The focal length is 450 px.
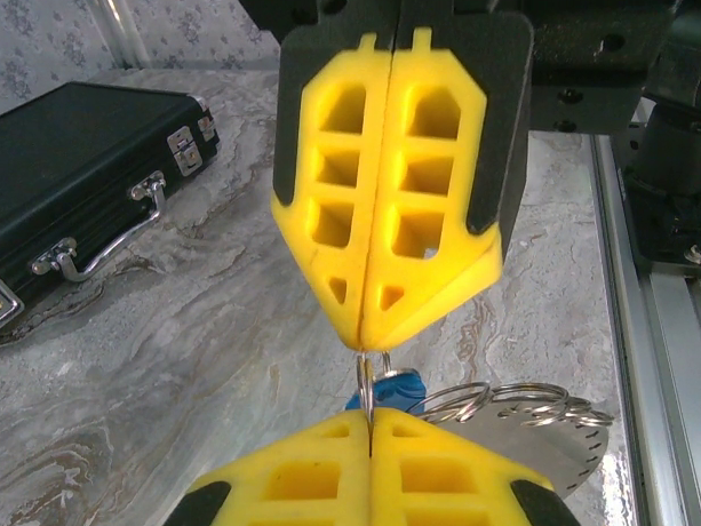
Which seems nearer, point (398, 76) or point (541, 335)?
point (398, 76)

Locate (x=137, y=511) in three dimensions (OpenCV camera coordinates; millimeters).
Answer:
(-109, 127, 228)

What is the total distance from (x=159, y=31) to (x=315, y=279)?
823mm

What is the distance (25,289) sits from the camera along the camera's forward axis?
0.32m

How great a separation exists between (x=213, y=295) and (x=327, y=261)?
255 millimetres

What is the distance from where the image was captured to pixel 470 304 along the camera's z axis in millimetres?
299

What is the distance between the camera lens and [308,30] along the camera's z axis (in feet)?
0.32

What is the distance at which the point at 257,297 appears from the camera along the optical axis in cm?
32.6

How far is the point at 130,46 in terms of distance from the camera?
0.77m

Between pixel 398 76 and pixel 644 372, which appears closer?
pixel 398 76

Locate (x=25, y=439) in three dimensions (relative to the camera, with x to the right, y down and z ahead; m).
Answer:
(-0.191, 0.104, 0.265)

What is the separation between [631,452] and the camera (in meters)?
0.22

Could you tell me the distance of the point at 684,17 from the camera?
26.7cm

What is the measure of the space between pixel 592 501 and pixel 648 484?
0.03 meters

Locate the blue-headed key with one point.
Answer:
(399, 390)

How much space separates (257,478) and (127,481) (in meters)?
0.22

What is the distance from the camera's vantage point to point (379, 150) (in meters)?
0.09

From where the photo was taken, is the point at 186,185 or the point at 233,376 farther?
the point at 186,185
